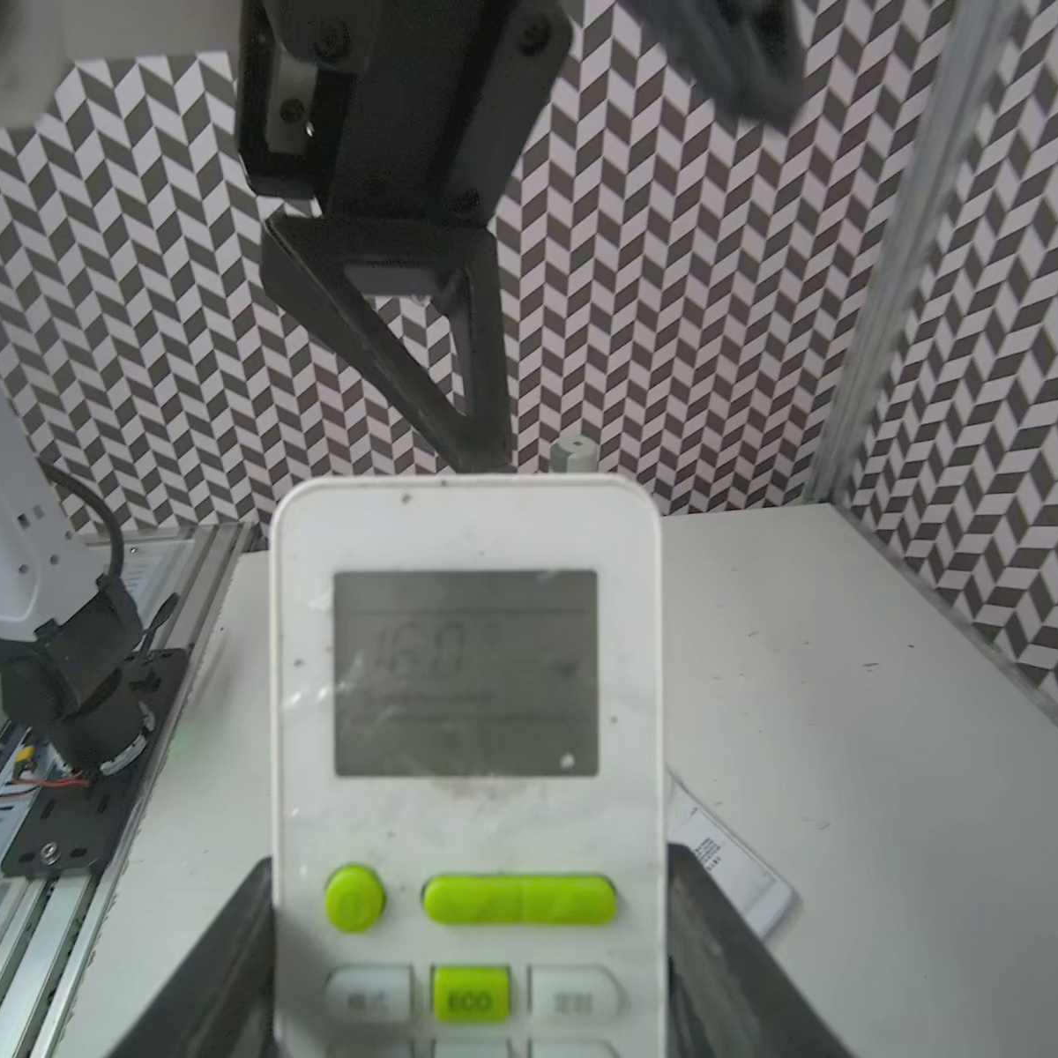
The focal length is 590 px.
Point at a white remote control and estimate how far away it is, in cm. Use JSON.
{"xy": [472, 850], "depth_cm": 8.3}
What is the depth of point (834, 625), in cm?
56.0
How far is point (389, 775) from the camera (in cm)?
8.3
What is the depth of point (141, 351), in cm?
64.9
